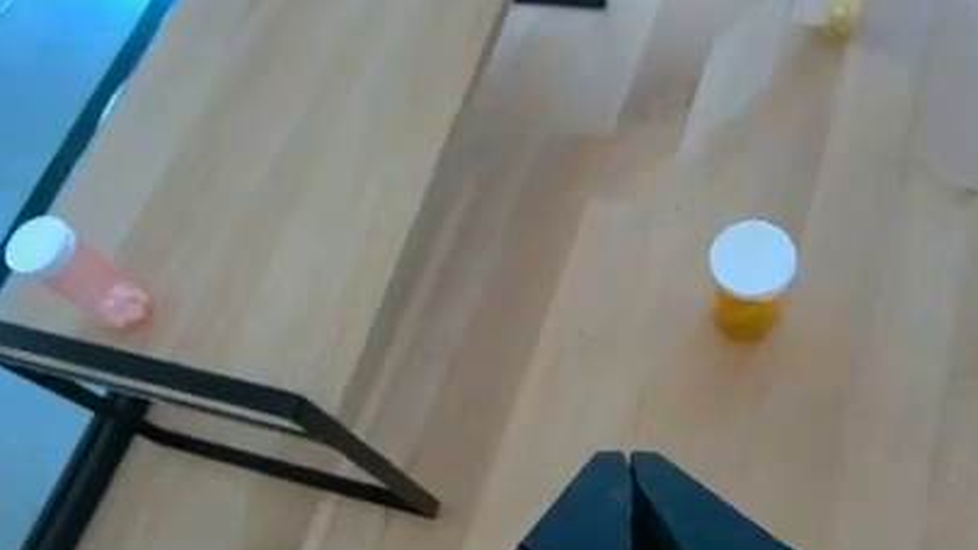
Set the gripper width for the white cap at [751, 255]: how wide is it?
~4.5 cm
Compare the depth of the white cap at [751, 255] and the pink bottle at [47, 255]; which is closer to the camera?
The pink bottle
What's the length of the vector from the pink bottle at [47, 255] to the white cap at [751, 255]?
~32.8 cm
